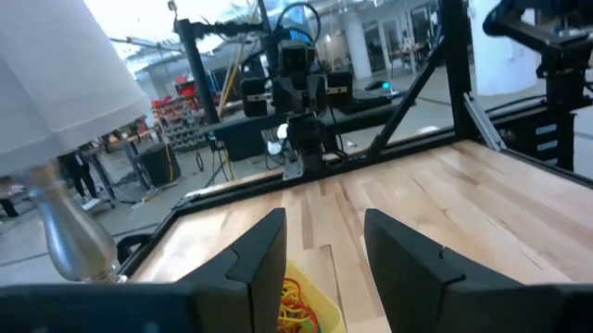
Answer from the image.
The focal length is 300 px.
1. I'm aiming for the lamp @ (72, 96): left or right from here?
Left
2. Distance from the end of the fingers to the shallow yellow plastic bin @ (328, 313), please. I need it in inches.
Approx. 7.3 inches
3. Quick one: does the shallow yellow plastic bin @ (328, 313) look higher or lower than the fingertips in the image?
Lower
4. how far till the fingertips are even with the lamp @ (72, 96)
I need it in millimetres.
Approx. 157 millimetres
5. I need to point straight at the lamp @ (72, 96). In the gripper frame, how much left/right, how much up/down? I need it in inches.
7.9 inches left, 1.1 inches up
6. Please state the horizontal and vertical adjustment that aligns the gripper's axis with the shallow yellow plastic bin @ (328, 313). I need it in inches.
0.6 inches right, 6.0 inches down
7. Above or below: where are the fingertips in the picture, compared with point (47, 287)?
Above
